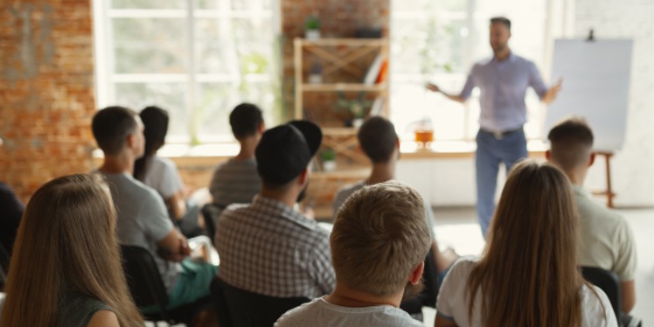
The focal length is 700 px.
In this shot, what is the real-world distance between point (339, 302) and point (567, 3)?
6500 millimetres

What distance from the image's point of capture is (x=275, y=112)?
273 inches

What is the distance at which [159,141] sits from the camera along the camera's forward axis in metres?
4.13

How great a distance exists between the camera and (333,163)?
269 inches

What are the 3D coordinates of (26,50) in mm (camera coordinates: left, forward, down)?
(2856, 6633, -1077)

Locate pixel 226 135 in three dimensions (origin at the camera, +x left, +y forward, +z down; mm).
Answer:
(1056, 7365, -290)

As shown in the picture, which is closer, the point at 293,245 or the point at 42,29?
the point at 293,245

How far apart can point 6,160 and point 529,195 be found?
5988 mm

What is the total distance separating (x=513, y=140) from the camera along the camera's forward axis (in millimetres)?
5537

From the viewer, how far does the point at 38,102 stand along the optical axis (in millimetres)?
6707

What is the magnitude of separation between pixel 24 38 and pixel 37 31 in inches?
5.4

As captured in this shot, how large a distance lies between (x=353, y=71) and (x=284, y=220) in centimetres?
457

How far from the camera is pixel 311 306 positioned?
149cm

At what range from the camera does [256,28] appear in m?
7.21

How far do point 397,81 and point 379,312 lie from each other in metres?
6.20

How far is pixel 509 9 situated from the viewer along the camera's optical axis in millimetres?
7536

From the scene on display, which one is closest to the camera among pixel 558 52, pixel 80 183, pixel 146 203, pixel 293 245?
pixel 80 183

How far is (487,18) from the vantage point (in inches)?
294

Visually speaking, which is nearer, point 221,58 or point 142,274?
point 142,274

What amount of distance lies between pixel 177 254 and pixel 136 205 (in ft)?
0.97

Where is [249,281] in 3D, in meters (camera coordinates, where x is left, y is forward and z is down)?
(0.29, 2.60, 0.44)

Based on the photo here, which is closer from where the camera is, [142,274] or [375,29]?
[142,274]

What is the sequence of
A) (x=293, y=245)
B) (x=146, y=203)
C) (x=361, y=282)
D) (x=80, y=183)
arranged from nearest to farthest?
(x=361, y=282), (x=80, y=183), (x=293, y=245), (x=146, y=203)
